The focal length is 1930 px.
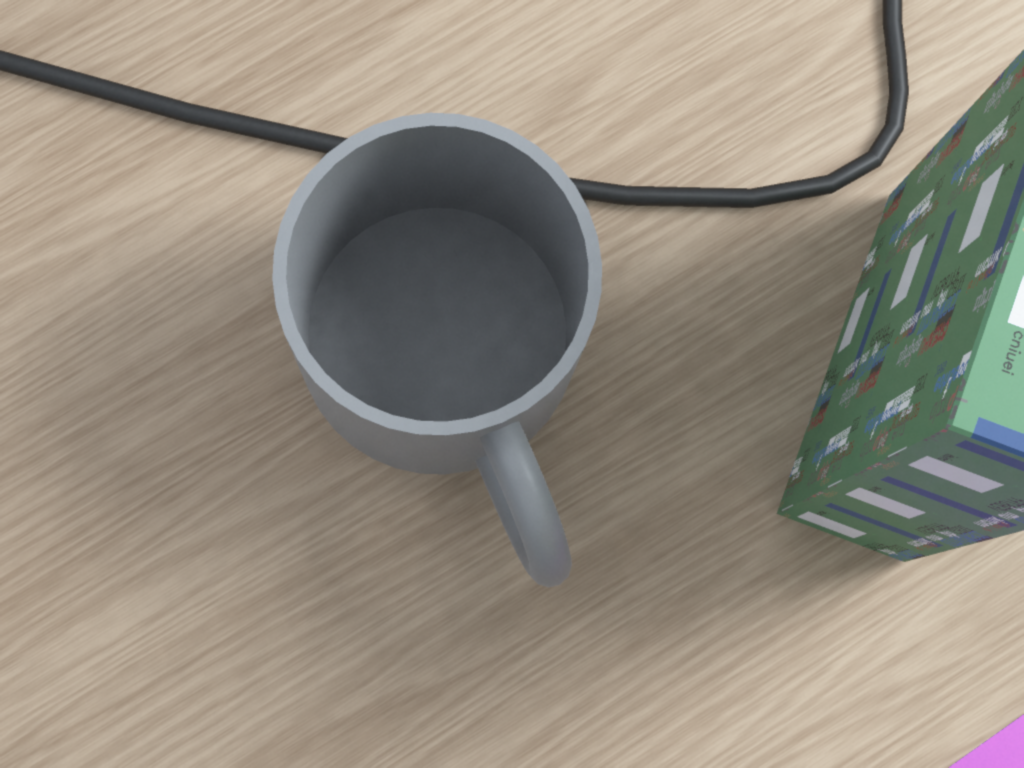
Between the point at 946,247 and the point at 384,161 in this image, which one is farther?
the point at 384,161

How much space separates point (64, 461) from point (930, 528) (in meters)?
0.219

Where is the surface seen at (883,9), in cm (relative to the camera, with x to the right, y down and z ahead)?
(10.0, -10.1, 52.3)

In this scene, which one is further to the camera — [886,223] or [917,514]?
[886,223]

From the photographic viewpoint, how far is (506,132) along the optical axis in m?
0.434

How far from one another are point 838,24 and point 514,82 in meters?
0.090

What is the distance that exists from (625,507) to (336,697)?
89mm

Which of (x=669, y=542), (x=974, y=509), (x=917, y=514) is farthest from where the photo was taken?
(x=669, y=542)

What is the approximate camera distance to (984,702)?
1.635ft

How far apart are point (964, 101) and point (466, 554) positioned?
18.2 cm

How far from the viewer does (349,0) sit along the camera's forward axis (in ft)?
1.708

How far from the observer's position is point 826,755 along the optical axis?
0.495 metres

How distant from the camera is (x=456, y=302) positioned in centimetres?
50.5

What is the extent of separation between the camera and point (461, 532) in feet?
1.640

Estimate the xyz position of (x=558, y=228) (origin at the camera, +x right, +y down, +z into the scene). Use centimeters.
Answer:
(1.1, -3.7, 46.2)

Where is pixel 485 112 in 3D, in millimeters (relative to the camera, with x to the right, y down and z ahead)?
(-7, -73, 517)

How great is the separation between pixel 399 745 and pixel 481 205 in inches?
5.49

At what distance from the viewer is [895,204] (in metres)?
0.499

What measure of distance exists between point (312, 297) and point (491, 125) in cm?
8.8

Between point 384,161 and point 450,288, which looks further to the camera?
point 450,288

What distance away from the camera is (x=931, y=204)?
1.448 ft

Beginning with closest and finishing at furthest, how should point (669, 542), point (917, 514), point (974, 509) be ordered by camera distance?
1. point (974, 509)
2. point (917, 514)
3. point (669, 542)

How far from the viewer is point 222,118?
509 mm
